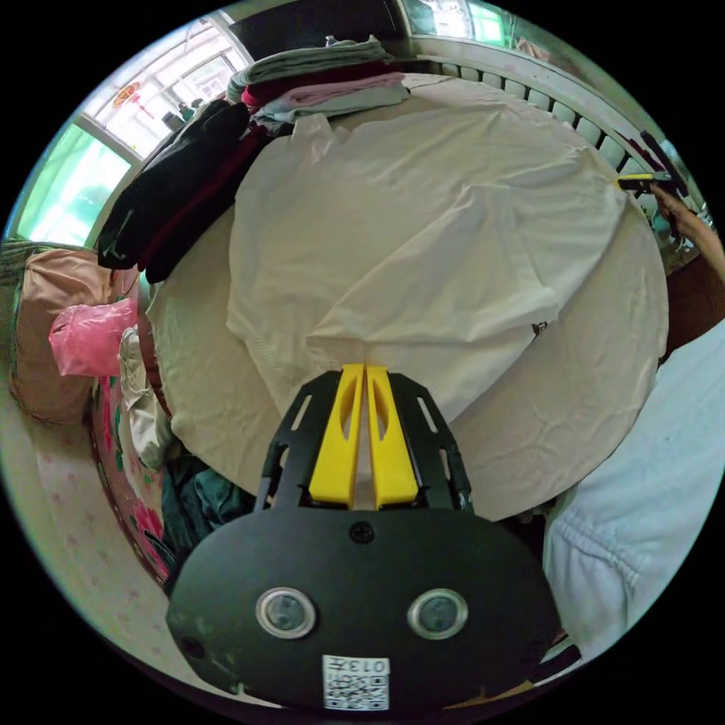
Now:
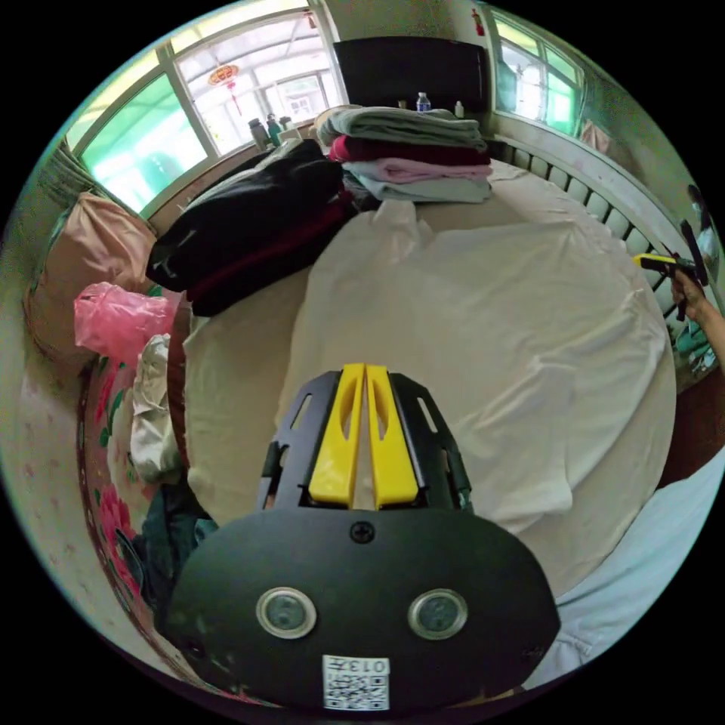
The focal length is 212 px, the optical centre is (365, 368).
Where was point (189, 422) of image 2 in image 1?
[164, 375]
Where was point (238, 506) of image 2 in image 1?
[215, 431]
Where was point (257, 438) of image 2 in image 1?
[217, 351]
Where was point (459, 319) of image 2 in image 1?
[384, 182]
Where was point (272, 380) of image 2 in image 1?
[221, 296]
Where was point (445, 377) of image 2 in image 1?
[379, 228]
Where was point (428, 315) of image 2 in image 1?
[353, 187]
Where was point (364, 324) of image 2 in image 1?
[293, 215]
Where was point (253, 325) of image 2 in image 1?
[200, 264]
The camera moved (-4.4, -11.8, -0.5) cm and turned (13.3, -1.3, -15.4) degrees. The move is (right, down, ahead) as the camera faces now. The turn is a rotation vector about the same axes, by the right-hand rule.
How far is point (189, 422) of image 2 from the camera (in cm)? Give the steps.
Match in image 1: (164, 375)
Lens distortion: too large to triangulate
Estimated depth: about 30.5 cm
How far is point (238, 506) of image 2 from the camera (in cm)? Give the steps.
Match in image 1: (215, 431)
Lens distortion: too large to triangulate
Estimated depth: about 24.3 cm
